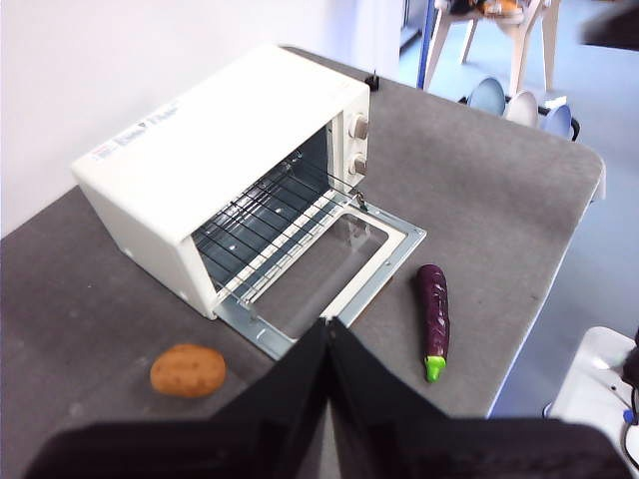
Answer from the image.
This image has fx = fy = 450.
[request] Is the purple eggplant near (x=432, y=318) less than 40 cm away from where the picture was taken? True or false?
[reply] false
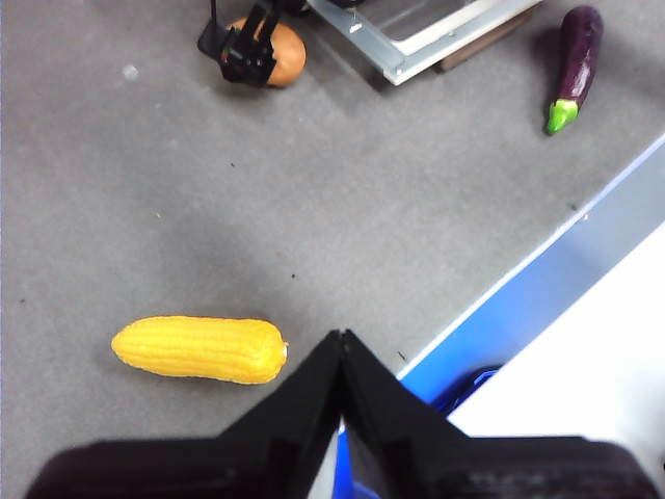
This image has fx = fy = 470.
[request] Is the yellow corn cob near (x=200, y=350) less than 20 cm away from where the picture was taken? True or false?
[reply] false
